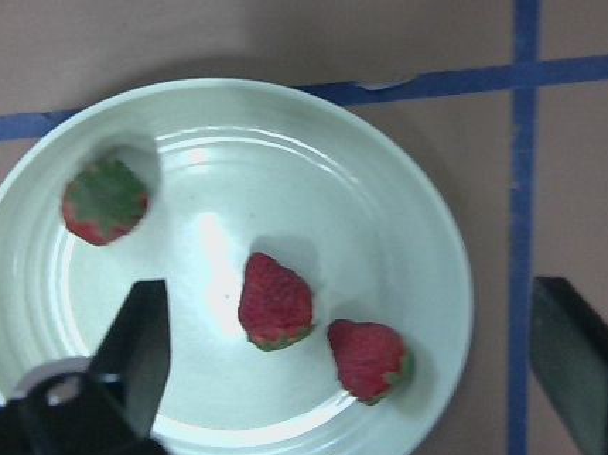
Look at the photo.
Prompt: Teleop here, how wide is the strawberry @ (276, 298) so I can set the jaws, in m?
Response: 0.029 m

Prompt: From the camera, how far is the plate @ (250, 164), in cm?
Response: 27.3 cm

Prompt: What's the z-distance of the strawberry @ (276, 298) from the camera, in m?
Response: 0.270 m

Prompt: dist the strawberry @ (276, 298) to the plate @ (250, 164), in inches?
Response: 2.2 in

